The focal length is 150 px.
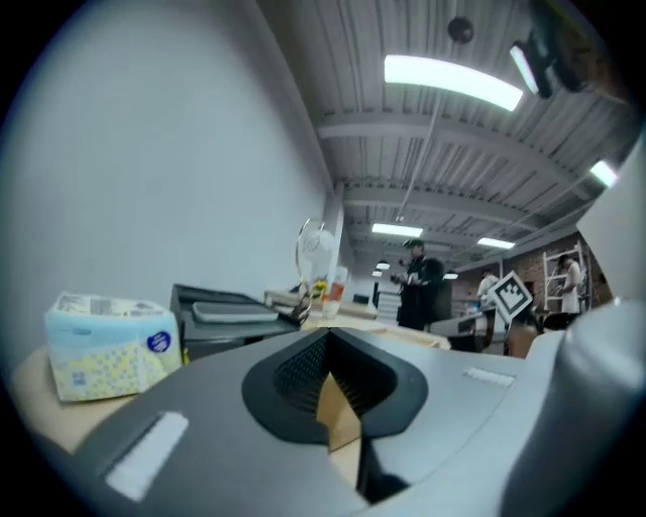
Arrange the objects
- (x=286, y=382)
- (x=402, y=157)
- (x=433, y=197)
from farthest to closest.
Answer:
(x=433, y=197)
(x=402, y=157)
(x=286, y=382)

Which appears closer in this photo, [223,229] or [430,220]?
[223,229]

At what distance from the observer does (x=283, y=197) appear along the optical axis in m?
1.42

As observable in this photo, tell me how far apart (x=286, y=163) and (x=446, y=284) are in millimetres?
1816

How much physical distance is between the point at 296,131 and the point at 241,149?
96.1 cm

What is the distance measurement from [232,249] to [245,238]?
0.14m

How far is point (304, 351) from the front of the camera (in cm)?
8.0

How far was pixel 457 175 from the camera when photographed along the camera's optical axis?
2.26 m

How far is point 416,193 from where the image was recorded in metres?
3.04

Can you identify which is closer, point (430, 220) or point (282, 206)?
point (282, 206)

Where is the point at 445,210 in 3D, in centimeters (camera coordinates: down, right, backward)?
(-105.2, 272.7, -282.4)

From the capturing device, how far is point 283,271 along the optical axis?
1.59 meters

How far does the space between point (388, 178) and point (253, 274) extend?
326.8 cm

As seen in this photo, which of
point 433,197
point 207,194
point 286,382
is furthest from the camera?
point 433,197

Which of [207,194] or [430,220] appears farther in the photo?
[430,220]

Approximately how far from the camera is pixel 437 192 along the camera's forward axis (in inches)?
114.61

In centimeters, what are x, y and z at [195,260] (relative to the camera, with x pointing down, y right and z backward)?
(1.5, -68.3, -66.6)

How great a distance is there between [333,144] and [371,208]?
2152mm

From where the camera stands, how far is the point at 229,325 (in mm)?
202

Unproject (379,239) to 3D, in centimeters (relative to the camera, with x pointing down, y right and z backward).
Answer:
(-62.4, 195.5, -525.9)

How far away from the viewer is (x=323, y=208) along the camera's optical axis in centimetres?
280.9

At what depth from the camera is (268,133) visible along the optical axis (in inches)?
40.59

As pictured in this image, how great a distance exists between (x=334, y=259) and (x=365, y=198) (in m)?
1.66
